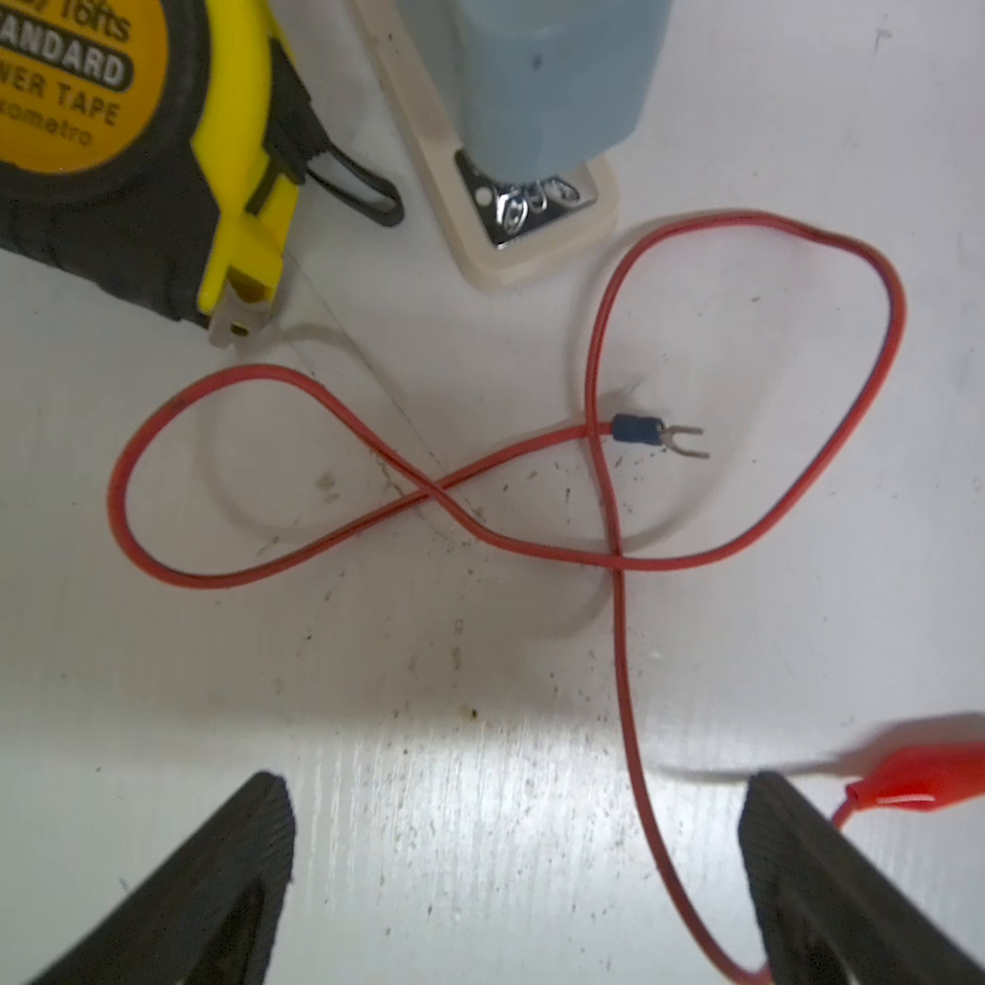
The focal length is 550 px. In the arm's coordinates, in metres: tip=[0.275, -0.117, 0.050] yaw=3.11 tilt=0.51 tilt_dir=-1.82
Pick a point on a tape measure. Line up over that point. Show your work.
Tape measure: at (107, 135)
Spot straight below the gripper: (493, 717)
Error right in the picture ≈ -0.070 m
Error up in the picture ≈ 0.109 m
Picture right, in the arm's axes = (cos(yaw), sin(yaw)) = (cos(3.11), sin(3.11)) = (-1.000, 0.032)
Picture up, in the arm's axes = (-sin(yaw), cos(yaw)) = (-0.032, -1.000)
Move = error right × picture right + error up × picture up = -0.070 × (-1.000, 0.032) + 0.109 × (-0.032, -1.000) = (0.067, -0.111) m
Goal = tip + move = (0.275, -0.117) + (0.067, -0.111) = (0.342, -0.228) m
Distance to move = √(0.067² + (-0.111)²) = 0.130 m
Already lined up (within 0.02 m)? 0.130 ≥ 0.02, so no
